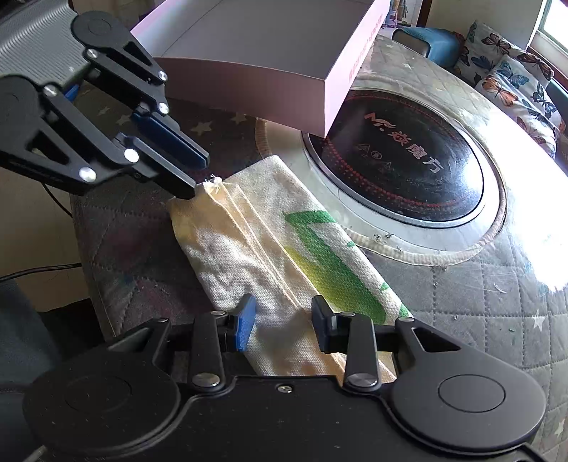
* **deeper of the spot at pixel (411,61) and the spot at pixel (390,279):** The spot at pixel (411,61).
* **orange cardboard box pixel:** No orange cardboard box in this image.
* **deeper object, the spot at pixel (364,266) vs the spot at pixel (157,388):** The spot at pixel (364,266).
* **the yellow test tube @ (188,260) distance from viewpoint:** Not visible.
